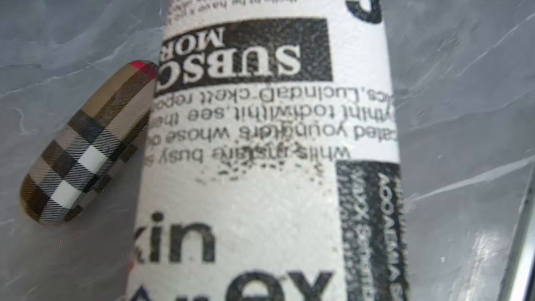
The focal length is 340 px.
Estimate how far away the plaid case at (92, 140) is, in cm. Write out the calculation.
Actual size: about 6.1 cm
Edge pixels: (69, 119), (121, 166)
Size in pixels = sqrt((121 - 69)^2 + (166 - 119)^2) = 70 px
Distance from the camera = focal length * actual size / size in pixels = 340 * 6.1 / 70 = 29.6 cm
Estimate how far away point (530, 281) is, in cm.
25.3
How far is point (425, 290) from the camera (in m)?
0.256
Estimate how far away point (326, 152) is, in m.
0.072
